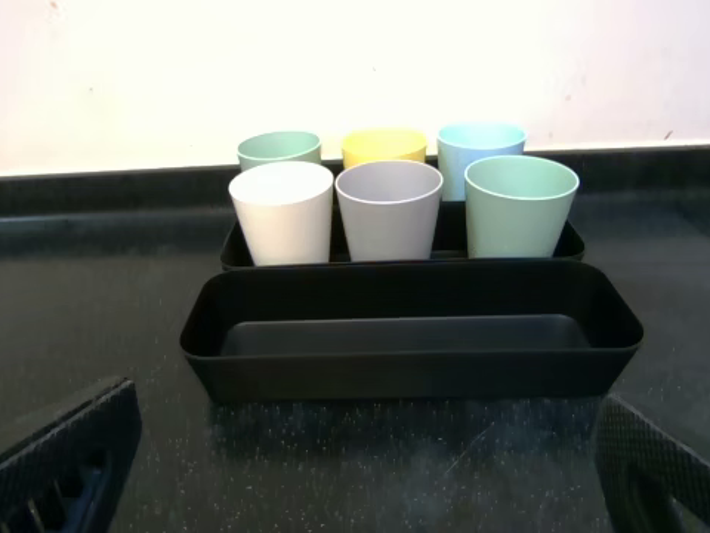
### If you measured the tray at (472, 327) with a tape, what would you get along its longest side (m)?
0.265 m

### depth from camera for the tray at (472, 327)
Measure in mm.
332 mm

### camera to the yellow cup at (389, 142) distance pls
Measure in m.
0.417 m

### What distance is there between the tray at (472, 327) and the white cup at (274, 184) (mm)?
179 mm

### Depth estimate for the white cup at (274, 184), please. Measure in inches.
14.3 in

